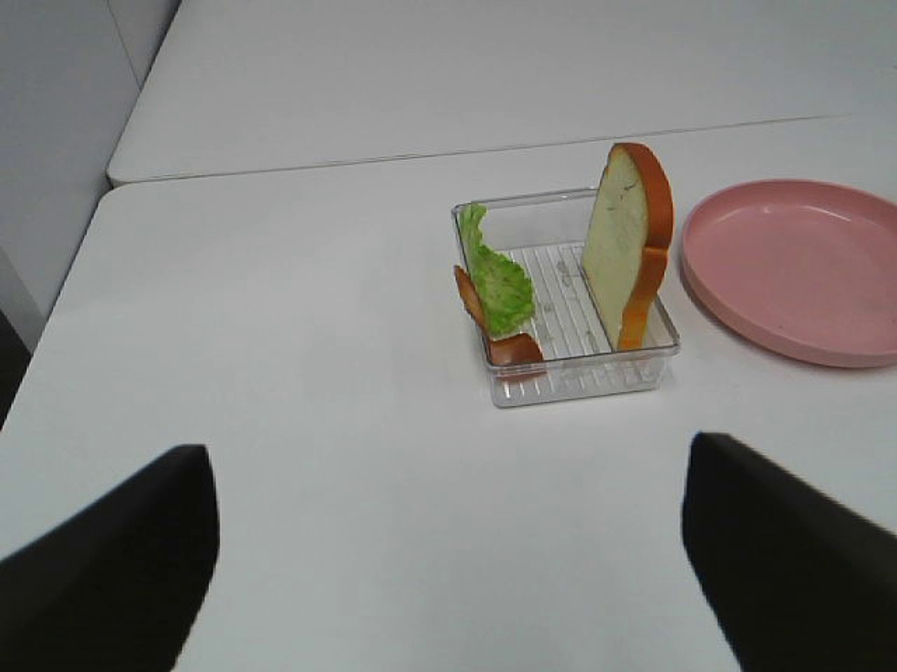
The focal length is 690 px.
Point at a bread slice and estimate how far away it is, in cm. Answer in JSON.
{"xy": [631, 227], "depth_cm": 47.5}
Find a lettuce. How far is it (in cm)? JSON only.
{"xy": [499, 279], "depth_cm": 57.3}
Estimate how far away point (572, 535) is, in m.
0.423
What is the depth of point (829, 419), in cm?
47.8
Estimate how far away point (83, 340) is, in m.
0.550
